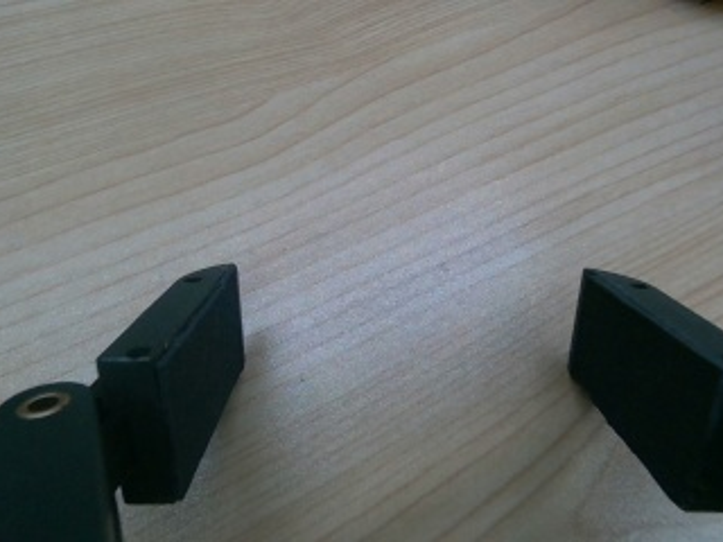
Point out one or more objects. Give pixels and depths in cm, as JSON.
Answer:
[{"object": "wooden table", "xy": [333, 136], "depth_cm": 13.6}]

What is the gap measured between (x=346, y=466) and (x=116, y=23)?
0.157 meters

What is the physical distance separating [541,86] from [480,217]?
54mm

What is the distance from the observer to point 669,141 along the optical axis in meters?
0.137

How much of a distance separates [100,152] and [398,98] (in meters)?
0.085

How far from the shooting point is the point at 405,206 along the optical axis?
0.411 ft

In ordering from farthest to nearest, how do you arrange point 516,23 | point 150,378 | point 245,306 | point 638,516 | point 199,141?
point 516,23, point 199,141, point 245,306, point 638,516, point 150,378

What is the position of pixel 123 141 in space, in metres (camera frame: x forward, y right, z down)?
(0.135, -0.066, -0.036)

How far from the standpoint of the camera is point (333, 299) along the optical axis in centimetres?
11.3

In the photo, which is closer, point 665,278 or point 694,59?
point 665,278

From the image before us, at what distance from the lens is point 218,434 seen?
0.320ft

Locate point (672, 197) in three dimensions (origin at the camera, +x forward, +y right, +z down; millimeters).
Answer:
(127, 81, -19)

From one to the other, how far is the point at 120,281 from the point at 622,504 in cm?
11.6

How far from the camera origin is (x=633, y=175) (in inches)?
5.15

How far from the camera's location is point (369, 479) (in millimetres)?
94

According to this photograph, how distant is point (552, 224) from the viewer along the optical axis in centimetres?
12.3

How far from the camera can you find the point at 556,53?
155mm

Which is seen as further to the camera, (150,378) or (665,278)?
(665,278)
